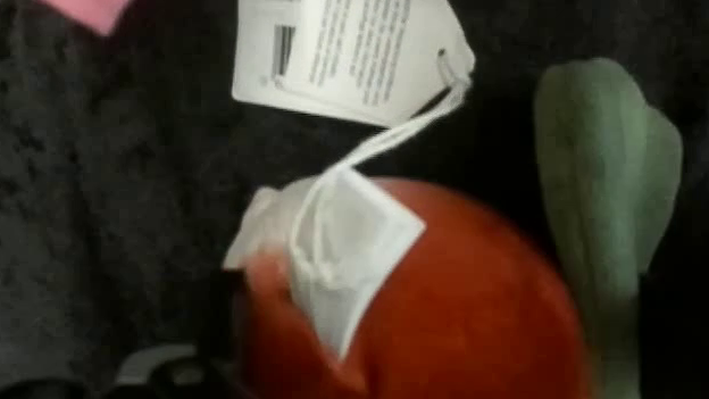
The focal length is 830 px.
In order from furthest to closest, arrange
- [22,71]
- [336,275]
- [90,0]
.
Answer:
[22,71] → [336,275] → [90,0]

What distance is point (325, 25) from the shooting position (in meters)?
0.179

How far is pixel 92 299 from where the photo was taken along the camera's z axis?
191mm

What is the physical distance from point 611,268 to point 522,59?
0.182 ft

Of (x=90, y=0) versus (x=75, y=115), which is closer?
(x=90, y=0)

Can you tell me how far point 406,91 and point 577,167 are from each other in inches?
1.69

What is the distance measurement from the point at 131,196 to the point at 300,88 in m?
0.045

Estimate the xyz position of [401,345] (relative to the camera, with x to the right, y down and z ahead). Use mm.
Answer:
(8, 24, 139)

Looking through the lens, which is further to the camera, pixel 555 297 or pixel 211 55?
pixel 211 55

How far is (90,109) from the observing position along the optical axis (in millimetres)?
179

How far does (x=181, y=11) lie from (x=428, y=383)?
9.3 centimetres

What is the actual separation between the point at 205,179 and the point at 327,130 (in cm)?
3.0

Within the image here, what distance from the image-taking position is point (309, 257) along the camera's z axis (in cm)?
13.9

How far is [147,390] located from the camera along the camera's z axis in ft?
0.377

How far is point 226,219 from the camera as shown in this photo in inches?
7.47

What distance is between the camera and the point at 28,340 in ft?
0.630

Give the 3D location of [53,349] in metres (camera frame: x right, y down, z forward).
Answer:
(-0.072, 0.036, 0.193)

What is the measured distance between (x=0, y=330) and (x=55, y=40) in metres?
0.070

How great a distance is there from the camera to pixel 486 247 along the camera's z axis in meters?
0.147

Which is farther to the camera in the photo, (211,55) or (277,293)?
(211,55)

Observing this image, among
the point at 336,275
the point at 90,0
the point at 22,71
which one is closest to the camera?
the point at 90,0

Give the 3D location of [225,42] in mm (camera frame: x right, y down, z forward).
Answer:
(-28, -34, 179)

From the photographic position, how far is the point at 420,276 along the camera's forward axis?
0.142 metres
